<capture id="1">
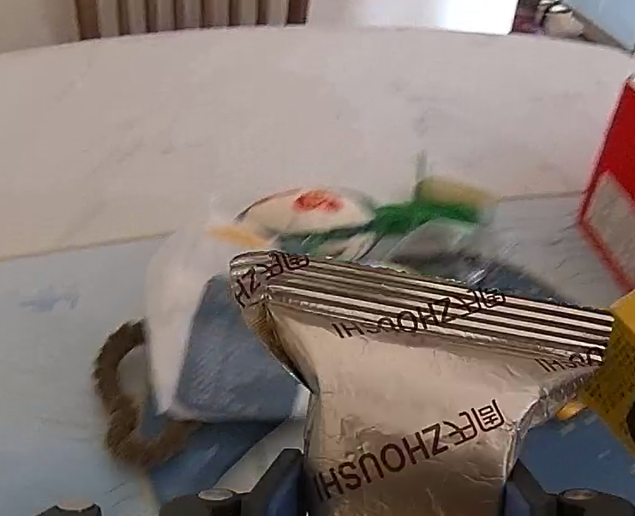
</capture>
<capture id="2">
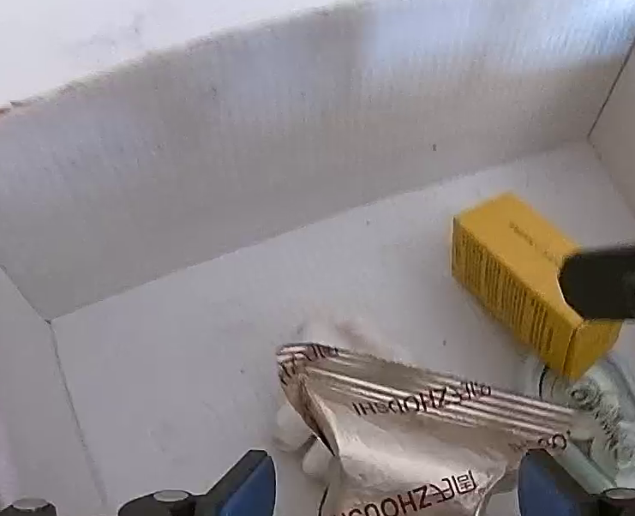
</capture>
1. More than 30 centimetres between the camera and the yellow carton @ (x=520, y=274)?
no
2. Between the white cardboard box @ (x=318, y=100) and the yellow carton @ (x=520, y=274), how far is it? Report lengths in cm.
9.8 centimetres
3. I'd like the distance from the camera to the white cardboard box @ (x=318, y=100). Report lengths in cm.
23.5 centimetres
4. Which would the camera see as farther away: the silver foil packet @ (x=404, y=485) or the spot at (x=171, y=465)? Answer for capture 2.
the spot at (x=171, y=465)
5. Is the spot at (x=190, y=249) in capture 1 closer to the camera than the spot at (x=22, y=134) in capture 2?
no
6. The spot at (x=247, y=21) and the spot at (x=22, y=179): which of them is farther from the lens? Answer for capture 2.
the spot at (x=247, y=21)
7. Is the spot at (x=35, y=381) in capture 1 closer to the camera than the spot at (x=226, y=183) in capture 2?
no
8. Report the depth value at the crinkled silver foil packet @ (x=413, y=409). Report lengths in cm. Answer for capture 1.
13.1 centimetres
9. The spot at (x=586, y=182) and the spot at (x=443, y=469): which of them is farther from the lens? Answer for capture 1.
the spot at (x=586, y=182)
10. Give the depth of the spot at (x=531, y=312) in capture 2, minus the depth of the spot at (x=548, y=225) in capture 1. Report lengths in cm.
-17.0 centimetres
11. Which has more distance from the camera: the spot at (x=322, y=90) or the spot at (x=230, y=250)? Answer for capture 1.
the spot at (x=322, y=90)
